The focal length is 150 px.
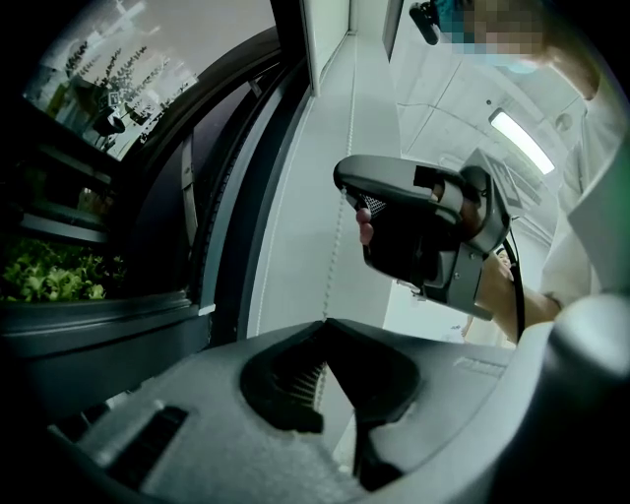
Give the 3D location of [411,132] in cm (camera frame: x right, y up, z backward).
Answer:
(108.2, 136.4, -126.3)

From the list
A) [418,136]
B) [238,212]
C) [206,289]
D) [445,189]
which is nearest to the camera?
[445,189]

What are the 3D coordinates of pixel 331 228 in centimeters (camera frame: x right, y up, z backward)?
(2.2, 3.5, -23.7)

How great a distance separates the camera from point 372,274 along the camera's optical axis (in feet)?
0.732

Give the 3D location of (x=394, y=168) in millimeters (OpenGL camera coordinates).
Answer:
(56, 60, -93)

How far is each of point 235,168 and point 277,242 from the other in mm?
131

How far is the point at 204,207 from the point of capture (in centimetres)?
17.8

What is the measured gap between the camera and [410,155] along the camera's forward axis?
1591 mm

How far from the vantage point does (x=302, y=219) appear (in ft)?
0.797

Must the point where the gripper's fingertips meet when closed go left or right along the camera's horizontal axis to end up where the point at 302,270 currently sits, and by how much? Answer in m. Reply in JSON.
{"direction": "left", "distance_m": 0.032}

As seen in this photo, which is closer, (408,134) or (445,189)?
(445,189)

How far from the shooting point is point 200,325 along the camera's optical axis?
0.176 meters

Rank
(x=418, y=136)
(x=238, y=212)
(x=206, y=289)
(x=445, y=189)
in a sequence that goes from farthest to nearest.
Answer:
(x=418, y=136) > (x=238, y=212) > (x=206, y=289) > (x=445, y=189)

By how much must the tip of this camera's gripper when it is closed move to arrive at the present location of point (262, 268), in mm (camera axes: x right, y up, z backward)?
(-99, 25, -123)

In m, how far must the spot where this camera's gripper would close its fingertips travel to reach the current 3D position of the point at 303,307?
0.123

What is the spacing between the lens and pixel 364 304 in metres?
0.218

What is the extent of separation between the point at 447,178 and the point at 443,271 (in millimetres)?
70

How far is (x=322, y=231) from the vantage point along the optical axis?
0.779ft

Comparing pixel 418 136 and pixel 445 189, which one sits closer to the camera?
pixel 445 189

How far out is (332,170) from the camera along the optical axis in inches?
9.90

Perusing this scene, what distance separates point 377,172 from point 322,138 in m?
0.243

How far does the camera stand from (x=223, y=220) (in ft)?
0.613

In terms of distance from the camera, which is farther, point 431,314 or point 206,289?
point 431,314

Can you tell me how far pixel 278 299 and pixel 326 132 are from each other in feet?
1.118

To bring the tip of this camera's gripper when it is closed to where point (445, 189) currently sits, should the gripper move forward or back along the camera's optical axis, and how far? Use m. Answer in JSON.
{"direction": "back", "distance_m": 0.025}

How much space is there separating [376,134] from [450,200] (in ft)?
0.884
